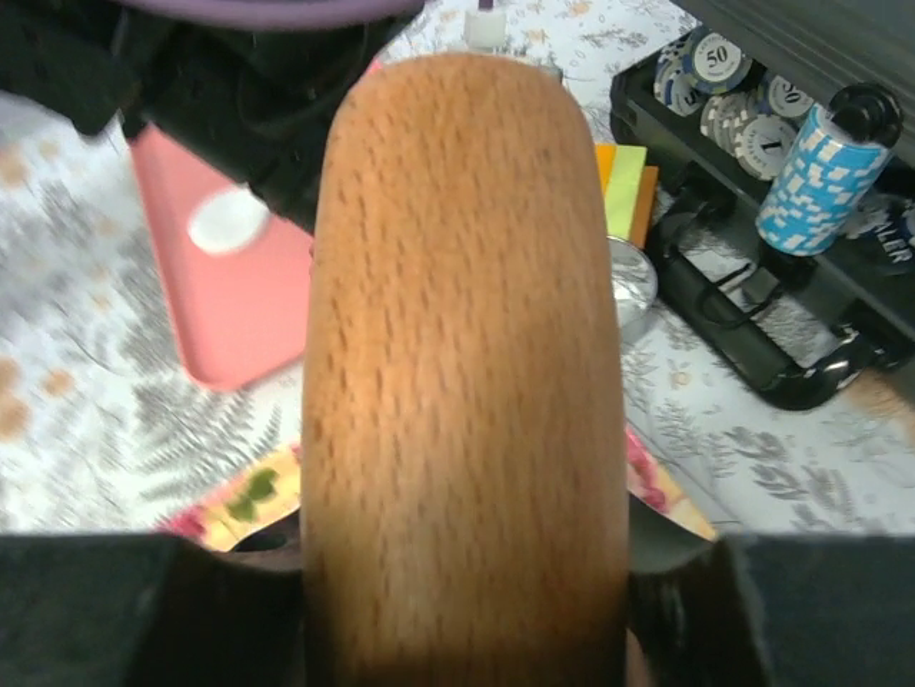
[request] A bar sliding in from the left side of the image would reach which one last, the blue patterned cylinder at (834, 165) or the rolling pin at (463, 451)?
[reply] the blue patterned cylinder
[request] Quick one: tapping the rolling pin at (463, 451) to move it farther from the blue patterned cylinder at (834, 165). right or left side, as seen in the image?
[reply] right
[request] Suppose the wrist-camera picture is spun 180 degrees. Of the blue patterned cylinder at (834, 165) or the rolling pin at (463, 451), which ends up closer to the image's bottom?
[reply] the blue patterned cylinder
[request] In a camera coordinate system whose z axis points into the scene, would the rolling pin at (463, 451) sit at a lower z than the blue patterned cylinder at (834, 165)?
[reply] yes
